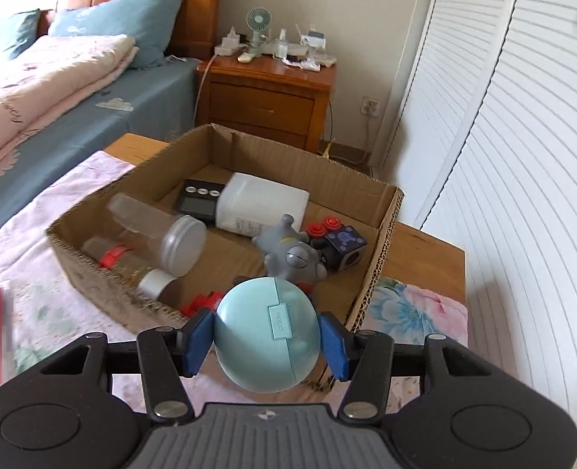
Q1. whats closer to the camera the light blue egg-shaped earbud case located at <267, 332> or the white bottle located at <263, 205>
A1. The light blue egg-shaped earbud case.

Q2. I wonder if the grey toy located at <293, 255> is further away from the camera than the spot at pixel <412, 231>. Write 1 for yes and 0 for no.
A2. 0

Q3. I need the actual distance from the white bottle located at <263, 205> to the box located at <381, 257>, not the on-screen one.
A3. 123 mm.

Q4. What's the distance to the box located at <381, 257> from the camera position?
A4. 252 mm.

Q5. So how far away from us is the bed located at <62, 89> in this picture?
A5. 678 mm.

